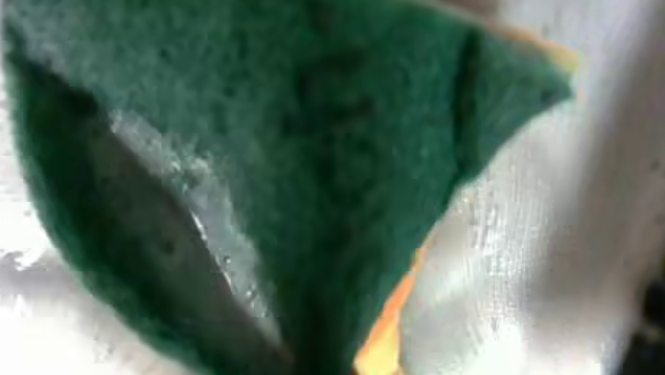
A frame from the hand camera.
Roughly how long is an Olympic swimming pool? 50 metres
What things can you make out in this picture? A green-and-yellow sponge, a shiny grey surface, something dark at the edge
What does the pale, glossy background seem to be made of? Metal, perhaps stainless steel
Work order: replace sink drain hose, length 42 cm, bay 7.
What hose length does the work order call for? The work order calls for a hose length of 42 cm.
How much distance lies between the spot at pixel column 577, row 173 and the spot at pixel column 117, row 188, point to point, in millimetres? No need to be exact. 92
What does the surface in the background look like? Shiny, silvery-grey and scratched
